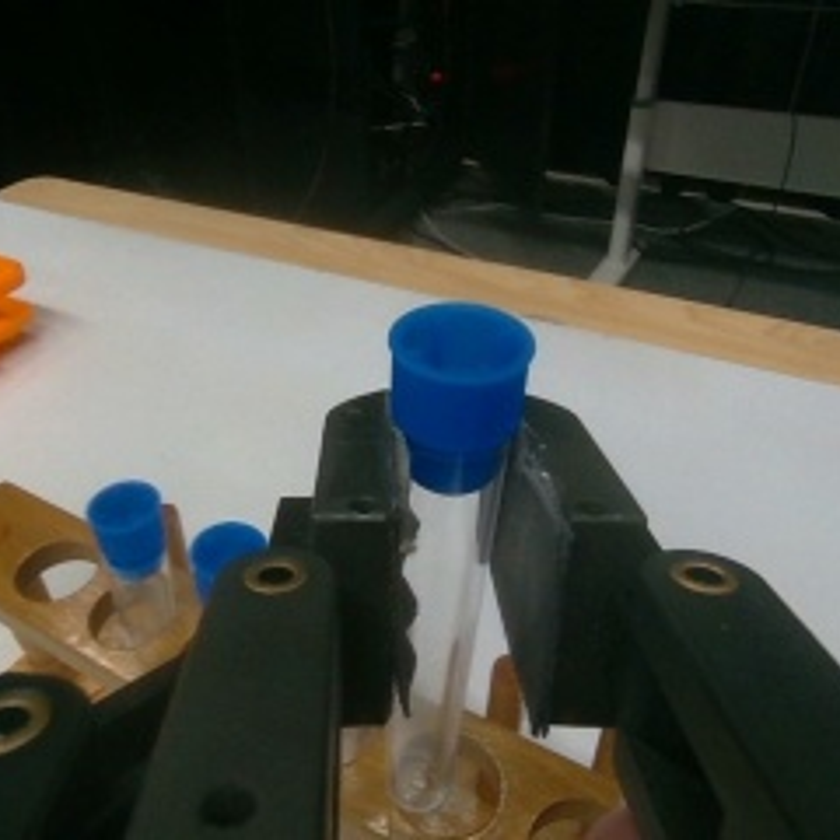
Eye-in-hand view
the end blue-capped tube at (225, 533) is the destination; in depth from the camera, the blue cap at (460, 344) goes farther
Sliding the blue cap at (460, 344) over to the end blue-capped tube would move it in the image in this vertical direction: down.
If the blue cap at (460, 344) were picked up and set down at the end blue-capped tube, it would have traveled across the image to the left.
